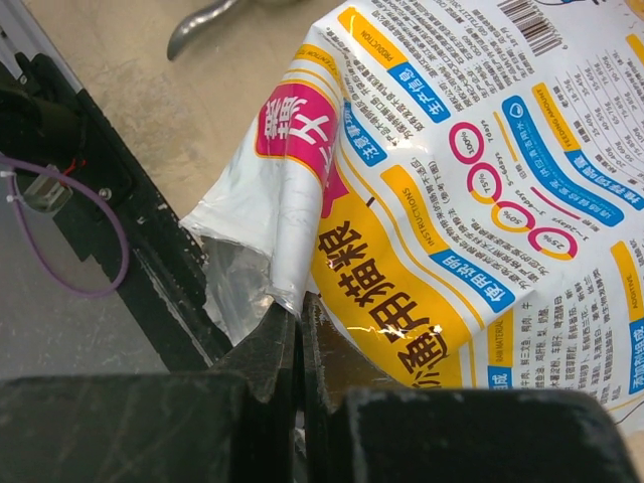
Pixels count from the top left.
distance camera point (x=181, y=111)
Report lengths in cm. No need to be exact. 44 centimeters.
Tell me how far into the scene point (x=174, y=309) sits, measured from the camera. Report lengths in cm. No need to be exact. 45 centimeters.
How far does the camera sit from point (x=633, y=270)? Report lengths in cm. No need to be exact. 19 centimeters.
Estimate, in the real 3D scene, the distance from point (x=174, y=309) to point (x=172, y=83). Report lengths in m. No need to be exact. 0.24 meters.
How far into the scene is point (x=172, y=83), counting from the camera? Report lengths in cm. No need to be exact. 45 centimeters.
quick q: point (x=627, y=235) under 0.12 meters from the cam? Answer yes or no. No.
